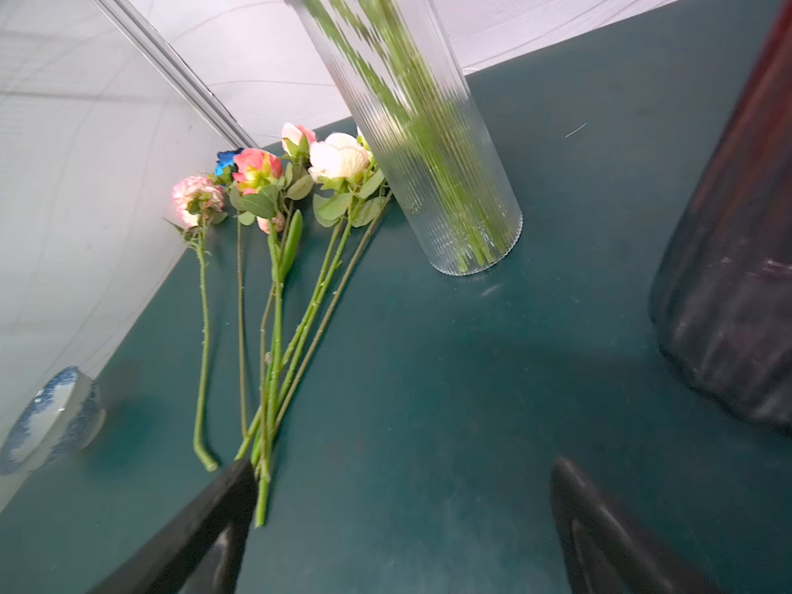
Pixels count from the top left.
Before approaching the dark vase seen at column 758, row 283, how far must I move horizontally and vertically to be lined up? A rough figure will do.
Right by 13cm / up by 4cm.

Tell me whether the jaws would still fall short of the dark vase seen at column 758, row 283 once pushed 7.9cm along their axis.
No.

